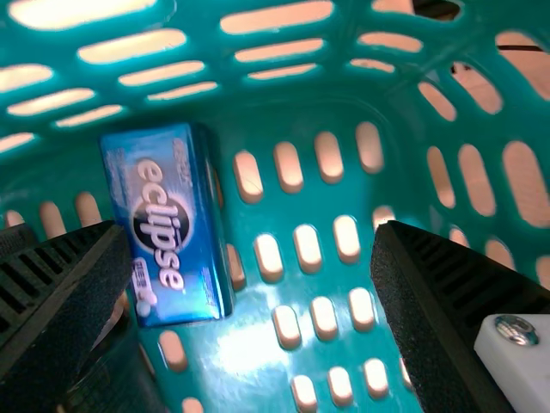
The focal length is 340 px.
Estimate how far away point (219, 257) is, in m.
0.13
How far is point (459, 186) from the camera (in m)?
0.12
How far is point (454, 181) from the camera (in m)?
0.12
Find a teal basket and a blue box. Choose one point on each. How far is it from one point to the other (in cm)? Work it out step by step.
Teal basket: pixel (423, 144), depth: about 13.1 cm
Blue box: pixel (159, 169), depth: about 12.5 cm
Difference in the image plane: about 10.2 cm
Depth difference = 13.1 - 12.5 = 0.6 cm
Distance = sqrt(difference in the image plane^2 + depth difference^2) = sqrt(10.2^2 + 0.6^2) = 10.2 cm
